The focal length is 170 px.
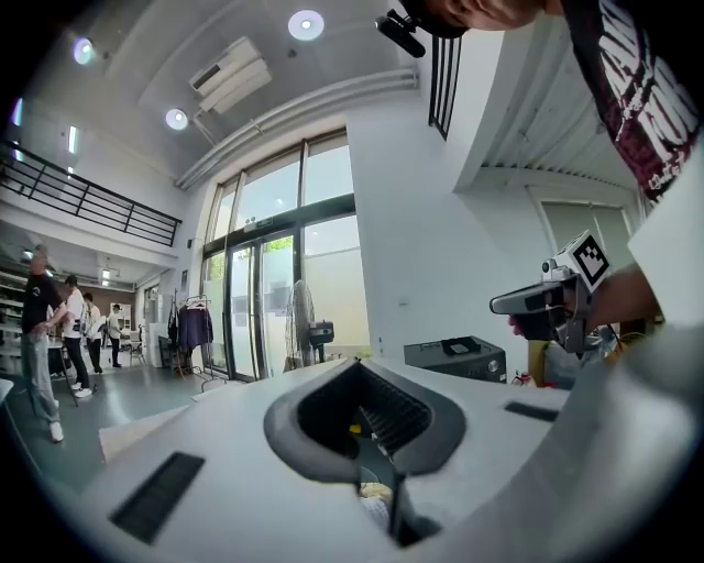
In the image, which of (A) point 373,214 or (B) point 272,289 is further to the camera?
(B) point 272,289

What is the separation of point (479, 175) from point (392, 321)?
6.506 feet

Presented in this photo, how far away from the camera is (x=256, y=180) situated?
9.658 feet

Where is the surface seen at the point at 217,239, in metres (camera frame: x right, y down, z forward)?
(-2.840, -0.806, 2.809)

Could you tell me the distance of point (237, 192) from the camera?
2.898 meters

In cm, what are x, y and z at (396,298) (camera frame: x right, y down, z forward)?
(41.3, 20.3, 161.5)

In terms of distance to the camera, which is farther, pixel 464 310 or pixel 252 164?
pixel 252 164

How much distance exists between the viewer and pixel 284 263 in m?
2.367

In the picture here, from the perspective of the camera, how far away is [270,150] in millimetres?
2750

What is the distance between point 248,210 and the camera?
2825 mm

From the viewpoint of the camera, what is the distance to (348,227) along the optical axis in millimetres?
2218

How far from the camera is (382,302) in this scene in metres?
1.642

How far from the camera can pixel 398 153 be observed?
1.838 metres

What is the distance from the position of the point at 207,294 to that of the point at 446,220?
14.151 feet

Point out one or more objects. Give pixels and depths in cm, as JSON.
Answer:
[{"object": "dark box", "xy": [453, 357], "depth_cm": 82.3}]

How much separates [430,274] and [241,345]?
302.1 cm

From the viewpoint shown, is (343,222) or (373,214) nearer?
(373,214)

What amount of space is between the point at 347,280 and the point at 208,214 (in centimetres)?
379.4
